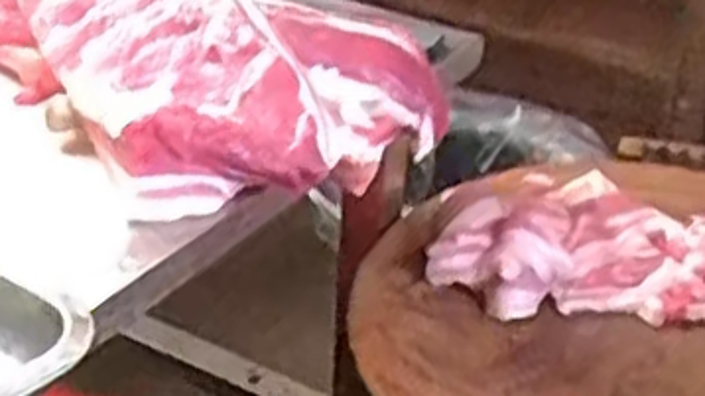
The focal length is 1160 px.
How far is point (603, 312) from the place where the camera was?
0.826 metres

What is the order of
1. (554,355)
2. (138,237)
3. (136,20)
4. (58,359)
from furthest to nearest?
(554,355), (136,20), (138,237), (58,359)

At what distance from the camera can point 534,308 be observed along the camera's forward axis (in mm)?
818

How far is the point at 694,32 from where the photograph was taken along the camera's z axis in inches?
51.26

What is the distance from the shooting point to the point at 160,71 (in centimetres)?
67.6

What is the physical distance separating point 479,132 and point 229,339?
1.188 feet

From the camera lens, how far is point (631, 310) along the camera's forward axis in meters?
0.835

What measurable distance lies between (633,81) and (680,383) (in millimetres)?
686

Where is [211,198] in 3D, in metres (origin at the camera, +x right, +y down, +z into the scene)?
(-0.077, 0.000, 0.630)

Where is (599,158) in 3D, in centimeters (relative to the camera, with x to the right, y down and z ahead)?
(25.9, -4.1, 122.7)

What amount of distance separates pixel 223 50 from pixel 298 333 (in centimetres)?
63.7

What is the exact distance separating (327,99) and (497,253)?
0.208m

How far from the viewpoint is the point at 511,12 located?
1444 millimetres

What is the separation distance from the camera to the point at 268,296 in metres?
1.275

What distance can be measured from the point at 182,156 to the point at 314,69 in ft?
0.374

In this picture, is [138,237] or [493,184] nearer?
[138,237]

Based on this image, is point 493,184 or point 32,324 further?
point 493,184

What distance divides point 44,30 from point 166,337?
45.4cm

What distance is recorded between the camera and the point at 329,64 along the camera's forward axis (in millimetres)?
706

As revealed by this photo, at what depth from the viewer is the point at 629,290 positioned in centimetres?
85.2

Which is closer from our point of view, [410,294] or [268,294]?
[410,294]

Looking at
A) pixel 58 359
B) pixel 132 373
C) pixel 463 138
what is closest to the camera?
pixel 58 359

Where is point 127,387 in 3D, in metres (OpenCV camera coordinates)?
(-0.221, 0.185, 1.134)
